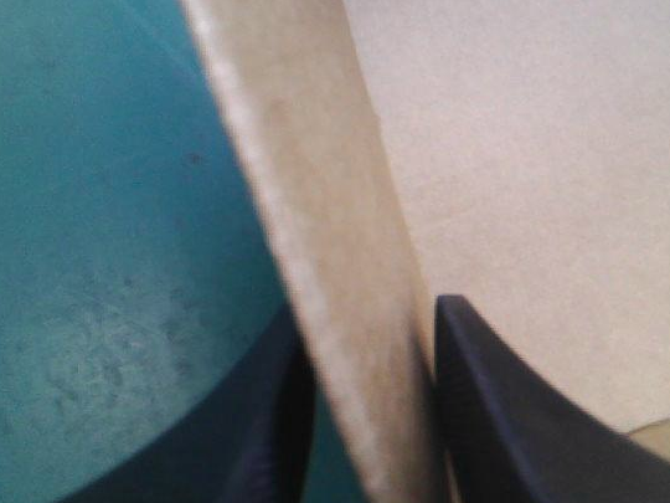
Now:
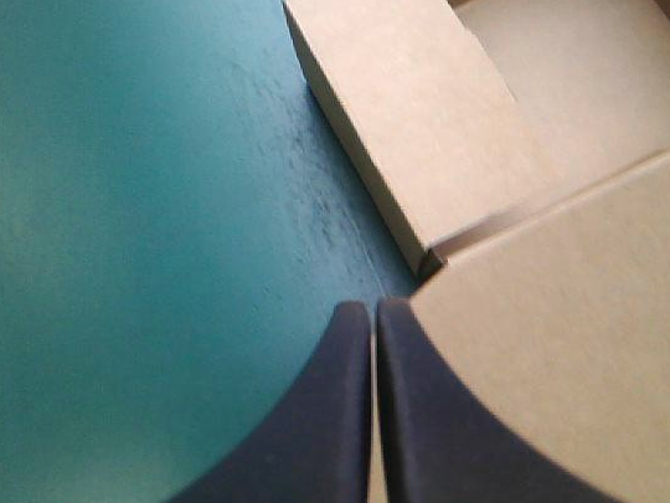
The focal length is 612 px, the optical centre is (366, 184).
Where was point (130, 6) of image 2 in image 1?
out of view
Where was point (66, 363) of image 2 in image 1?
out of view
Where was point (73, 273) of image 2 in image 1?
out of view
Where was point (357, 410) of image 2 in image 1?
on the gripper
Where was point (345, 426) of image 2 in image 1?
on the gripper
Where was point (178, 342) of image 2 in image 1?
out of view
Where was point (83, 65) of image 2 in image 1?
out of view
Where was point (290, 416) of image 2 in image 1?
on the gripper
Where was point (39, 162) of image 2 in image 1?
out of view
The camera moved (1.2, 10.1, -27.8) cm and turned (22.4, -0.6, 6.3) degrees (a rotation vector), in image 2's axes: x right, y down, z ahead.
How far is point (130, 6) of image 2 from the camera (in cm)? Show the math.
Match in image 1: out of view, so can't triangulate
Estimated depth ~ 50.2 cm
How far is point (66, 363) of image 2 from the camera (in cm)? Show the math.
Match in image 1: out of view, so can't triangulate
Estimated depth ~ 40.2 cm
